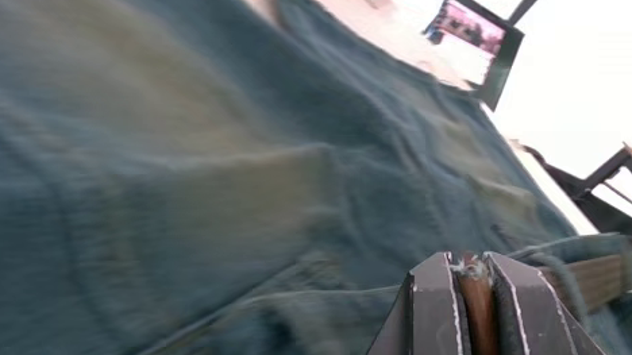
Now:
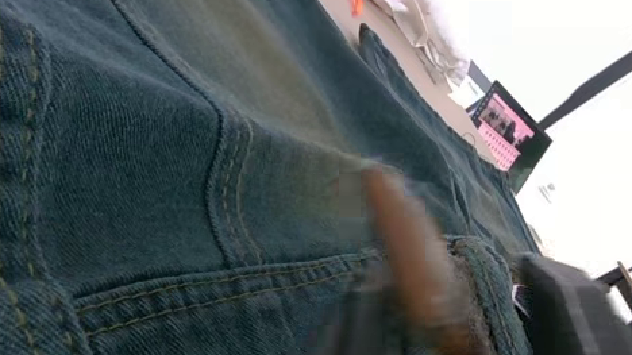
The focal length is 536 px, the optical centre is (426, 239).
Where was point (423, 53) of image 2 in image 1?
out of view
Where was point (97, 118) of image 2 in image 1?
out of view
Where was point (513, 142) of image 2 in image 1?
[484, 46]
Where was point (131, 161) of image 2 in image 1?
out of view
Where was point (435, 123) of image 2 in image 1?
[381, 62]
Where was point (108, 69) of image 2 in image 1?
out of view
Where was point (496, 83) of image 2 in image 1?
out of view
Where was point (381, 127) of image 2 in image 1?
[307, 95]
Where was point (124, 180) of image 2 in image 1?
out of view
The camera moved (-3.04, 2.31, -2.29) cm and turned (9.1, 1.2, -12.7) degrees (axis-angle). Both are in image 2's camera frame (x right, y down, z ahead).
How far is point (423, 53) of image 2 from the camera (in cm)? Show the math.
Same point in image 1: out of view, so can't triangulate
Depth by eye ≈ 67.6 cm
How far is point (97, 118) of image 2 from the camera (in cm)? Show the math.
Same point in image 1: out of view, so can't triangulate
Depth by eye ≈ 13.2 cm
